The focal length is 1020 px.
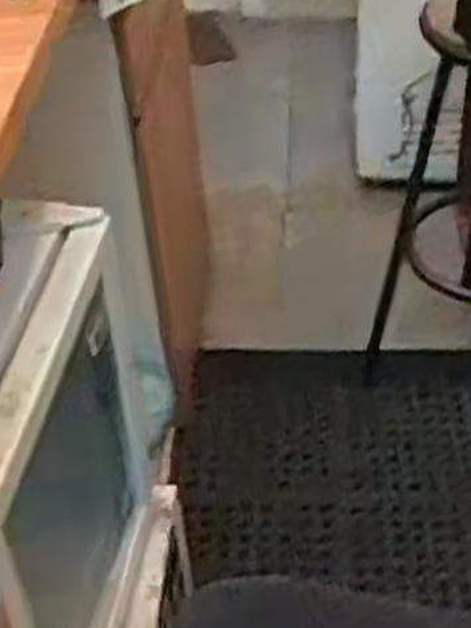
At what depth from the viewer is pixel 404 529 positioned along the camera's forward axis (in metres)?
1.706

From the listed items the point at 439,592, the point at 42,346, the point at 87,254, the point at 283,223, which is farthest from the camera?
the point at 283,223

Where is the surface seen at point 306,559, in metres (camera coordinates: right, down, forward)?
(0.116, 0.408, 1.673)

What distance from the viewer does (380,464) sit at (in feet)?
5.979

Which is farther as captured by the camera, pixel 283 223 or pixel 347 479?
pixel 283 223

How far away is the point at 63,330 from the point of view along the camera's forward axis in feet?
3.243

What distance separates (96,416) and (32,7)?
862mm

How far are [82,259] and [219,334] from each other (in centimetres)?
98.7

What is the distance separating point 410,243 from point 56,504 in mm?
778

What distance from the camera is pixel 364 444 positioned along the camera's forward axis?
185.4cm

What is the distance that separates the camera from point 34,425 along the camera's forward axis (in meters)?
0.901

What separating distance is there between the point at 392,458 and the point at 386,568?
246 mm

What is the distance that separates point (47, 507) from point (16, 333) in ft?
2.760

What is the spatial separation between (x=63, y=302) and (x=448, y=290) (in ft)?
3.429

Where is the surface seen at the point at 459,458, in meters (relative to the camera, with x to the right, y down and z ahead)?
(0.410, 0.264, 1.833)

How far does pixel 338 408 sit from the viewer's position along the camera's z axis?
189.9cm

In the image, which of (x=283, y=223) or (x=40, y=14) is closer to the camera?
(x=40, y=14)

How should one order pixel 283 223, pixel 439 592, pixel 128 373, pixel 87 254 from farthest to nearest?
1. pixel 283 223
2. pixel 128 373
3. pixel 439 592
4. pixel 87 254

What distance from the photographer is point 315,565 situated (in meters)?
1.663

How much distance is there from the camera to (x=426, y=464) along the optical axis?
71.86 inches

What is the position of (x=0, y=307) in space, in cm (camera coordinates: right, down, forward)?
(-21.8, -0.3, 99.2)

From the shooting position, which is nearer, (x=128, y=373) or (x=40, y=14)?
(x=40, y=14)

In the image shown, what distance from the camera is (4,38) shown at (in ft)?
3.332
